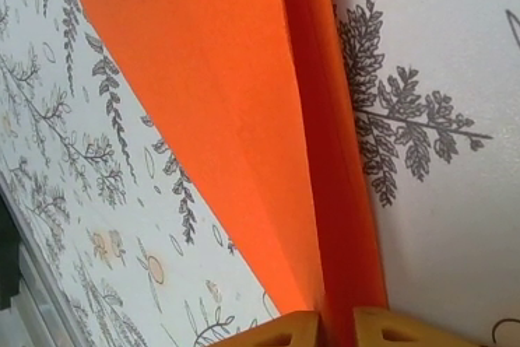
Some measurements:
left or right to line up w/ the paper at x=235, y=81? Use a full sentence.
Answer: To grasp the paper at x=235, y=81, the jaws have to slide left.
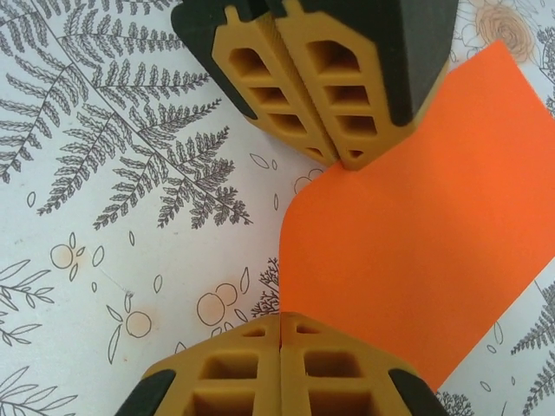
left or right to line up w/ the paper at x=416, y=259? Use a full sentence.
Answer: To grasp the paper at x=416, y=259, the jaws have to slide right.
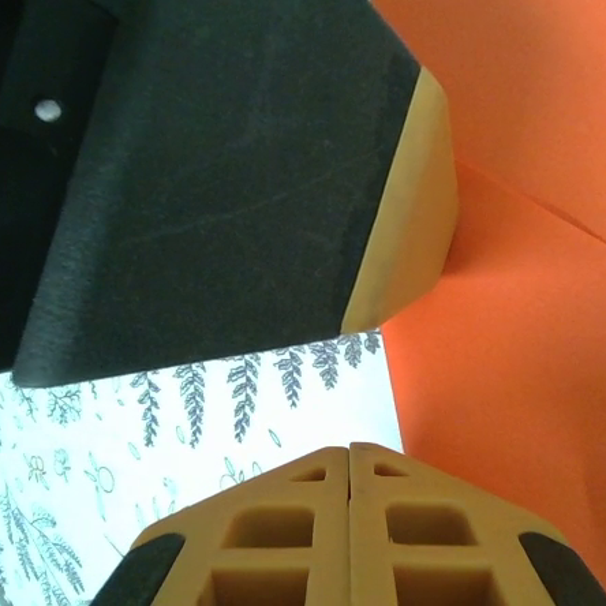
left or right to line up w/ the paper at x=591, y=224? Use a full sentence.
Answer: To grasp the paper at x=591, y=224, the jaws have to slide right.
